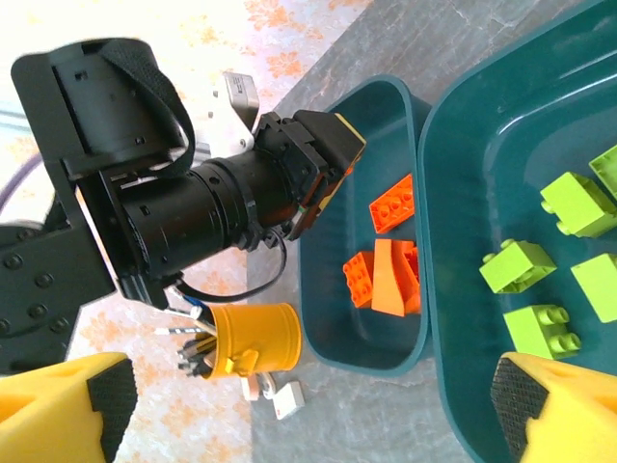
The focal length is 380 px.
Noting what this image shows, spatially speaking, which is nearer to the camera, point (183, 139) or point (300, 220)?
point (183, 139)

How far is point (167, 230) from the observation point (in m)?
0.196

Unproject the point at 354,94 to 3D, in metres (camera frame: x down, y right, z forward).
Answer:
(-0.122, 0.038, 0.341)

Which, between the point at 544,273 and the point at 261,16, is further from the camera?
the point at 261,16

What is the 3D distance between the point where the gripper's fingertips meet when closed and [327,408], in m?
0.388

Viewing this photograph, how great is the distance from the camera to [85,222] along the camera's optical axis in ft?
0.562

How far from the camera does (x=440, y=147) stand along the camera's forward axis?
266 millimetres

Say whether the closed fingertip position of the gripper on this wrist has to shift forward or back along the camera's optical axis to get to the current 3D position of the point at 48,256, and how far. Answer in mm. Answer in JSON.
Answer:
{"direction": "forward", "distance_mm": 69}

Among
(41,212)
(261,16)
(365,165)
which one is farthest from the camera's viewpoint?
(41,212)

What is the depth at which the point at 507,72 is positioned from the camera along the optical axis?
0.234 meters

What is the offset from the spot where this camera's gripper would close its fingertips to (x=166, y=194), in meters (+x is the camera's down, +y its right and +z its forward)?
(-0.053, -0.079, 0.109)

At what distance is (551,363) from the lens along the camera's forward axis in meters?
0.083

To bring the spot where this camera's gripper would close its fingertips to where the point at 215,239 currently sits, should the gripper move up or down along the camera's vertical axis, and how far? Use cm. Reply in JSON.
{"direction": "up", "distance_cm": 2.9}

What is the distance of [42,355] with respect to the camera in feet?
0.543

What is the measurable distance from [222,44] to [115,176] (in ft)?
1.201

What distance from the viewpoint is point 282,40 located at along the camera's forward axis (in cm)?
48.8

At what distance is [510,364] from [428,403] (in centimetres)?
27.0

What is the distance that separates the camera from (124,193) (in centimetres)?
19.4

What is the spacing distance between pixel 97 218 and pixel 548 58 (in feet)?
0.879

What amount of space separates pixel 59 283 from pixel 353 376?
0.318 metres

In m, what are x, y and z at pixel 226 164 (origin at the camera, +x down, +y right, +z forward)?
(-0.039, -0.053, 0.230)

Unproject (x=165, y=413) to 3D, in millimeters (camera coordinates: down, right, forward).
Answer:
(298, -237, 603)

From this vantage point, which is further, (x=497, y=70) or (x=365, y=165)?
(x=365, y=165)

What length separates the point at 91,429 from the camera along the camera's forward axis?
7.6 centimetres

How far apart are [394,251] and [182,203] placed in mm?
195

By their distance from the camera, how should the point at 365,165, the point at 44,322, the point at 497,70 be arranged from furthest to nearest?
the point at 365,165
the point at 497,70
the point at 44,322

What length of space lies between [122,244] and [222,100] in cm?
13.6
